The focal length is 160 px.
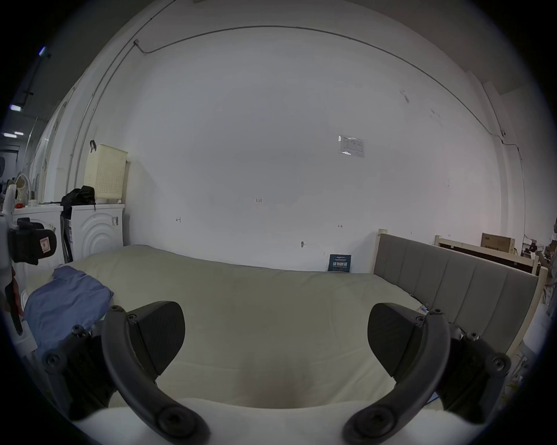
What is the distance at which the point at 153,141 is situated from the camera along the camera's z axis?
3.603ft

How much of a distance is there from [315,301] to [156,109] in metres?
2.05

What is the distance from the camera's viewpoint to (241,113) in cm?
109.3

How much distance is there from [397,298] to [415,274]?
162 mm

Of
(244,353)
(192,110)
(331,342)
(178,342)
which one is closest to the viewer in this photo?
(178,342)

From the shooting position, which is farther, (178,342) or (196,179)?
(196,179)

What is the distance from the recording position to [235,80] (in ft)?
3.48

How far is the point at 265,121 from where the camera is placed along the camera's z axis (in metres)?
1.10

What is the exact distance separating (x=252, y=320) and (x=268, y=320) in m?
0.06

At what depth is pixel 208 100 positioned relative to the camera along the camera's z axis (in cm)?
107.5

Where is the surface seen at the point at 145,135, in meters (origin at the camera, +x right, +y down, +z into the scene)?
(-1.281, -0.842, 1.092)

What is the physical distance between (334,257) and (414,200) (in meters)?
0.92

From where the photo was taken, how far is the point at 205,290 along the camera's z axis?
2.207ft

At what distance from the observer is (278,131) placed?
111.1 cm

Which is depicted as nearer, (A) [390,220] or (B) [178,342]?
(B) [178,342]

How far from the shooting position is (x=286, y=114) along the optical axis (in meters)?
1.10

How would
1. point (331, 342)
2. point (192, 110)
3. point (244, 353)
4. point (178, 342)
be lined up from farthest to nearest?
point (192, 110) → point (331, 342) → point (244, 353) → point (178, 342)

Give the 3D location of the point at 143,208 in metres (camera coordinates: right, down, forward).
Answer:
(-1.202, -0.128, 1.142)

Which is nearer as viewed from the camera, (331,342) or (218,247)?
(331,342)

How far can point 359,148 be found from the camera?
112.7cm

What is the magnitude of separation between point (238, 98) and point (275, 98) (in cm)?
30.9

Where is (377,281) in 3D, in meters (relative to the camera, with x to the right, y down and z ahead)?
(0.638, 0.376, 0.899)

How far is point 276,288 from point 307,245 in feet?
1.52
